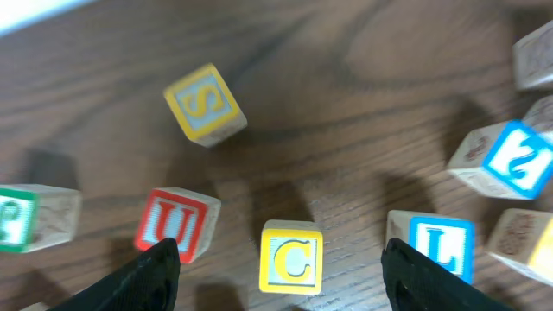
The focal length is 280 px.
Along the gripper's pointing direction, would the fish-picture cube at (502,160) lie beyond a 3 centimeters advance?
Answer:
yes
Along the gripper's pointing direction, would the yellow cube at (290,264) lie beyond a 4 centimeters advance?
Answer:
no
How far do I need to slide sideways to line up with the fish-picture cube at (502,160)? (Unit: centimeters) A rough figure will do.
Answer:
Looks like 11 centimeters to the right.
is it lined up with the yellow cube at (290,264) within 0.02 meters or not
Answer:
no
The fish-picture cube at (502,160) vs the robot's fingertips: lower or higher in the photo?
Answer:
The fish-picture cube at (502,160) is higher in the photo.
